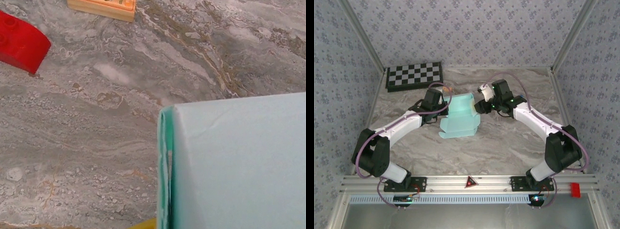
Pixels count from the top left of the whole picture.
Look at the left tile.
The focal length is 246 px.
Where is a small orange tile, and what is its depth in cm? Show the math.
Pixel: (102, 1)
Edges: (68, 6), (135, 6)
Apparent size = 135 − 68 = 67 px
Actual size ≈ 6.1 cm
Distance from the camera = focal length × actual size ÷ apparent size = 246 × 6.1 ÷ 67 = 22.4 cm
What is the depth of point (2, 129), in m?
0.186
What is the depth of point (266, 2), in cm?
29.8
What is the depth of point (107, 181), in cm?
19.9
